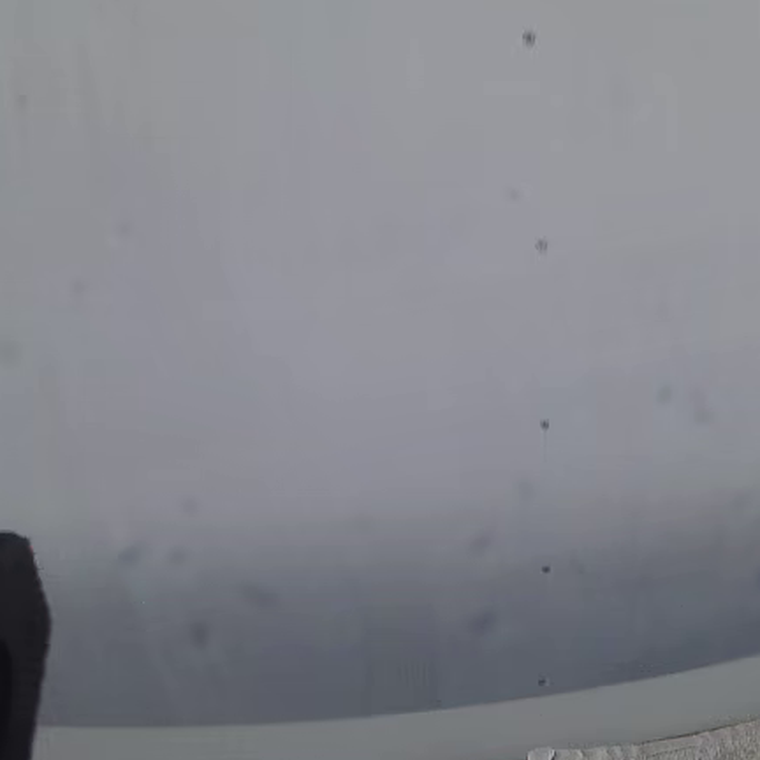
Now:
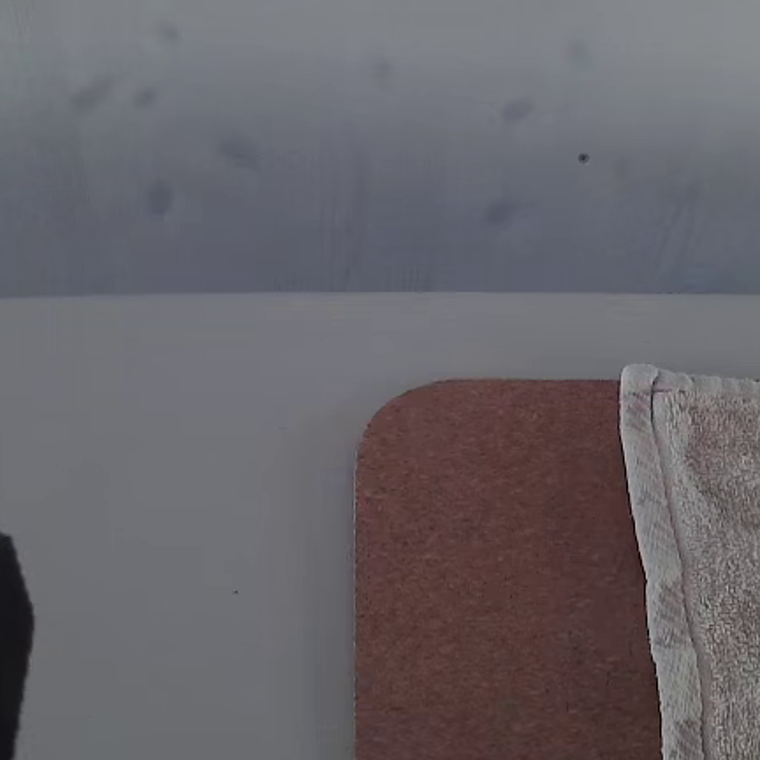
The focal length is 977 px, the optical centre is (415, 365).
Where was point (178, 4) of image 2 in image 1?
[193, 481]
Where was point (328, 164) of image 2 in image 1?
[335, 600]
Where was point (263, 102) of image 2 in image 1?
[274, 556]
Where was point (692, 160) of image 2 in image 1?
[640, 551]
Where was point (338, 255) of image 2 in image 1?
[356, 670]
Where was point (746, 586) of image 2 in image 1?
out of view
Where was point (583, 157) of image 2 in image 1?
[545, 569]
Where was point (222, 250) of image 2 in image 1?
[259, 673]
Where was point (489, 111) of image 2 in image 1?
[460, 544]
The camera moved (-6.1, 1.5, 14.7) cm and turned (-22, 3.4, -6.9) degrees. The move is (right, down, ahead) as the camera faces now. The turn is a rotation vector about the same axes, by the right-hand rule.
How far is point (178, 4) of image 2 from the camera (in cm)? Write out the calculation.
Same point in image 1: (193, 481)
Lens distortion: too large to triangulate
Depth by eye ≈ 56.9 cm
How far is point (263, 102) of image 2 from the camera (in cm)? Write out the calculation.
Same point in image 1: (274, 556)
Lens distortion: too large to triangulate
Depth by eye ≈ 63.5 cm
